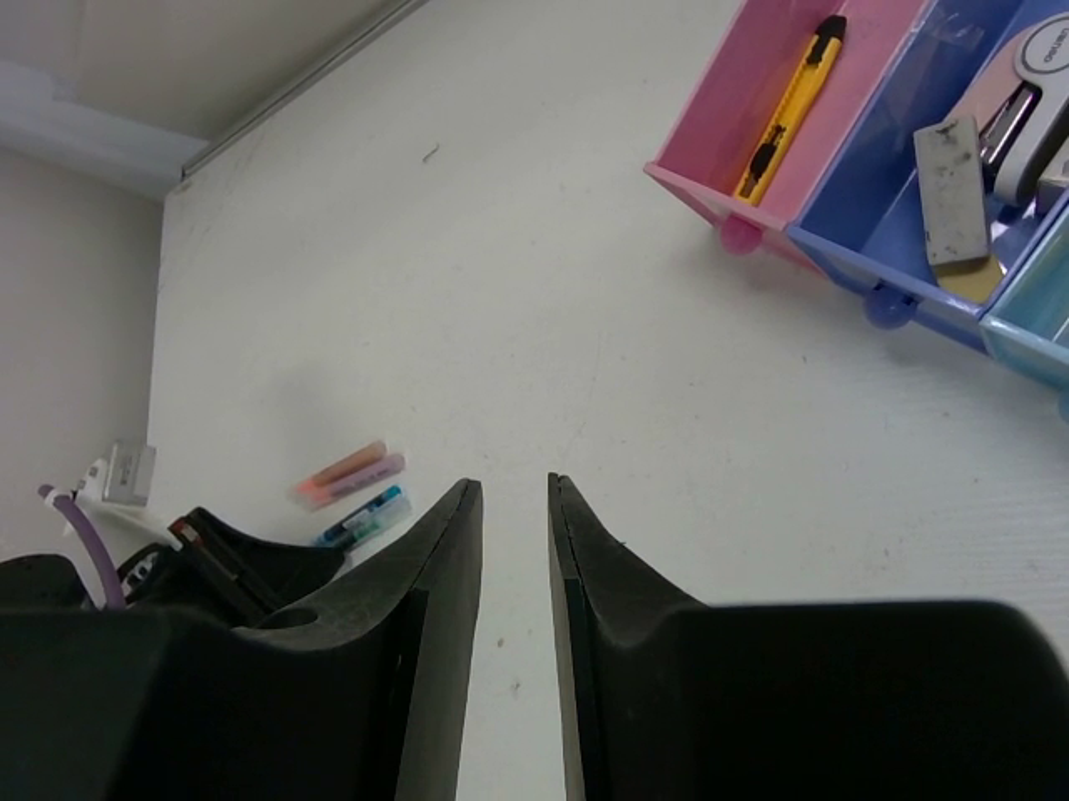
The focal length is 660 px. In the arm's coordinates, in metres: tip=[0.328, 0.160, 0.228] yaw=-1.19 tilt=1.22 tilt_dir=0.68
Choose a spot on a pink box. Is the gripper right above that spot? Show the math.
Pink box: at (699, 166)
Spot straight below the gripper: (801, 525)
Error right in the image ≈ -0.014 m
Error up in the image ≈ 0.165 m
Image right, in the arm's axes = (cos(yaw), sin(yaw)) = (cos(-1.19), sin(-1.19)) = (0.372, -0.928)
Image up, in the arm's axes = (-sin(yaw), cos(yaw)) = (0.928, 0.372)
Move = error right × image right + error up × image up = -0.014 × (0.372, -0.928) + 0.165 × (0.928, 0.372) = (0.148, 0.074) m
Target = tip + move = (0.328, 0.160) + (0.148, 0.074) = (0.476, 0.234) m
Distance to move = √(0.148² + 0.074²) = 0.165 m
Lined up (within 0.02 m)? 0.165 ≥ 0.02, so no
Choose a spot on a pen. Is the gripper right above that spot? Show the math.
Pen: at (810, 75)
Spot straight below the gripper: (801, 525)
Error right in the image ≈ 0.034 m
Error up in the image ≈ 0.209 m
Image right, in the arm's axes = (cos(yaw), sin(yaw)) = (cos(-1.19), sin(-1.19)) = (0.372, -0.928)
Image up, in the arm's axes = (-sin(yaw), cos(yaw)) = (0.928, 0.372)
Move = error right × image right + error up × image up = 0.034 × (0.372, -0.928) + 0.209 × (0.928, 0.372) = (0.207, 0.046) m
Target = tip + move = (0.328, 0.160) + (0.207, 0.046) = (0.535, 0.206) m
Distance to move = √(0.207² + 0.046²) = 0.212 m
Lined up (within 0.02 m)? 0.212 ≥ 0.02, so no
